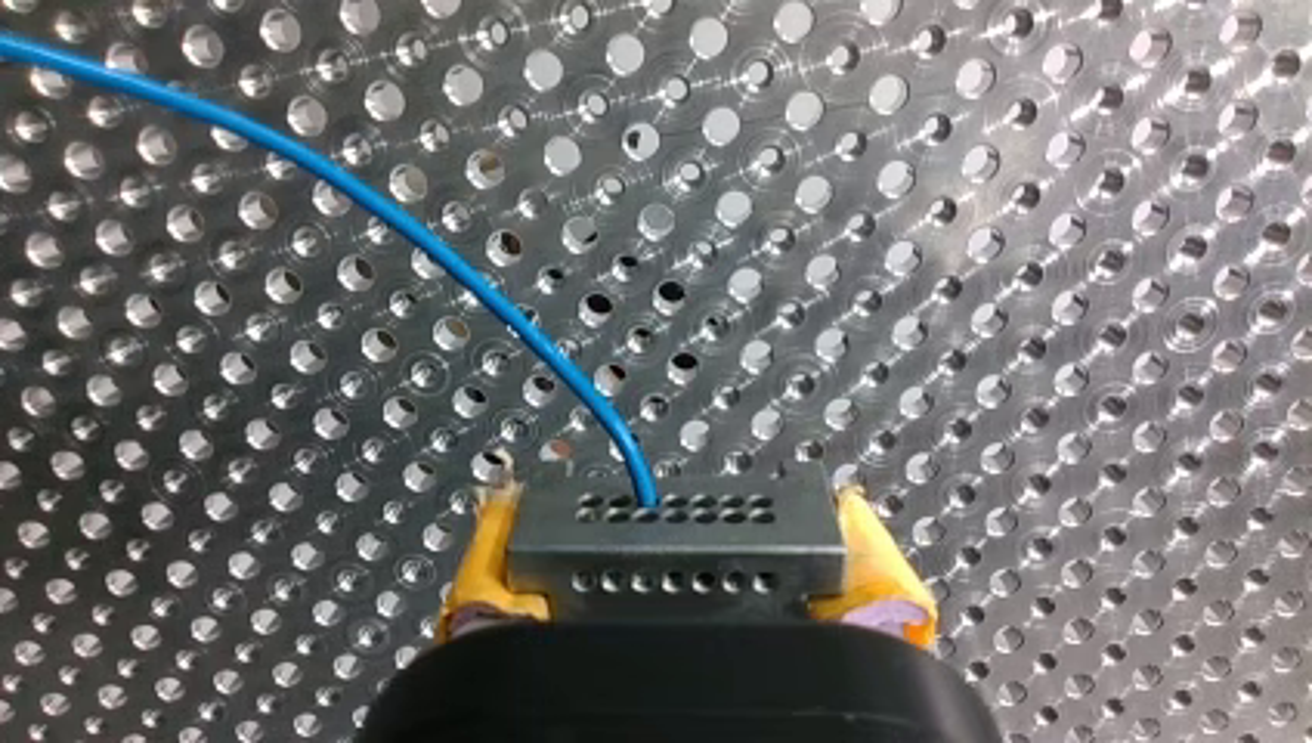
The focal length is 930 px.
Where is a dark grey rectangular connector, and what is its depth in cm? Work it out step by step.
Position in the image: (722, 555)
Endpoints: (508, 555), (842, 542)
Span in the image = sqrt((842 - 508)**2 + (555 - 542)**2) = 334 px
Real span ~ 4.1 cm
Depth = focal length * real span / span in the image = 930 * 4.1 / 334 = 11.4 cm
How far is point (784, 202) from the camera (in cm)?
23.4
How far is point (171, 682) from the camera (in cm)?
30.1
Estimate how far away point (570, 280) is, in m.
0.243
